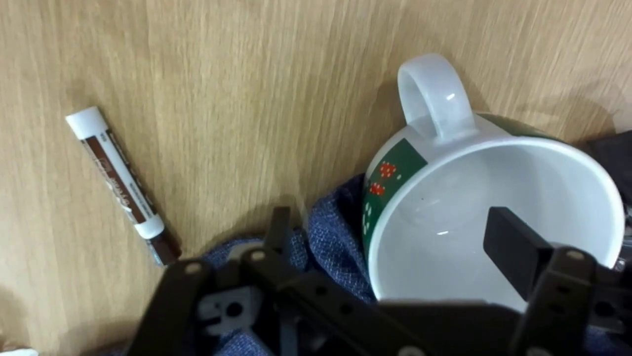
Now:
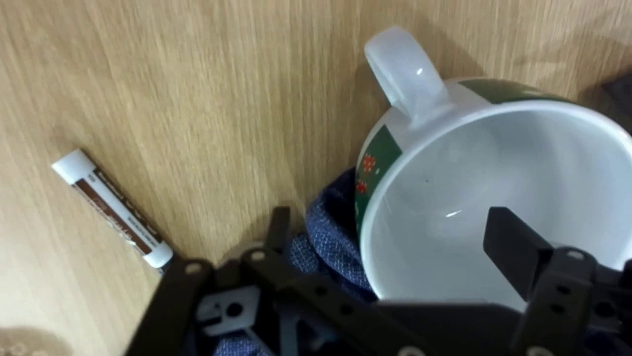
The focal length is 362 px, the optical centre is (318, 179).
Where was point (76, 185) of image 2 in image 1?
[85, 141]
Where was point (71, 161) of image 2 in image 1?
[86, 117]
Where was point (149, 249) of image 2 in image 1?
[143, 218]
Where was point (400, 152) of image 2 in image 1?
[425, 163]
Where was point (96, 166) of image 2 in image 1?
[108, 127]
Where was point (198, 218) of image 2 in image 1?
[198, 197]
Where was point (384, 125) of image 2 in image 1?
[403, 139]
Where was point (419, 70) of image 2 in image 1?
[451, 95]
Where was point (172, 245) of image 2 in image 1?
[164, 220]
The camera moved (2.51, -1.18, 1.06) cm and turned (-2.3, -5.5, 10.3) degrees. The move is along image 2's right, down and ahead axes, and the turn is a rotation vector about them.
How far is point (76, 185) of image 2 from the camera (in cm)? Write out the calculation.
Match in image 1: (85, 141)
Lens distortion: small
Corrected for the turn = (85, 141) rotated by (2.3, 5.5, -10.3) degrees = (127, 166)
Parallax in x = 127 − 76 = 51 px
Pixels from centre = 127 − 318 = -191 px
Depth = (focal length × move right − pixels from centre × move ahead) ÷ parallax = (362 × 2.51 − (-191) × 1.06) ÷ 51 = (908.62 − (-202.46)) ÷ 51 = 1111.08 ÷ 51 = 21.8 cm
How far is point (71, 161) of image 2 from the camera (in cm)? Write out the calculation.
Match in image 1: (86, 117)
Lens distortion: small
Corrected for the turn = (86, 117) rotated by (2.3, 5.5, -10.3) degrees = (123, 143)
Parallax in x = 123 − 71 = 52 px
Pixels from centre = 123 − 318 = -195 px
Depth = (focal length × move right − pixels from centre × move ahead) ÷ parallax = (362 × 2.51 − (-195) × 1.06) ÷ 52 = (908.62 − (-206.7)) ÷ 52 = 1115.32 ÷ 52 = 21.4 cm
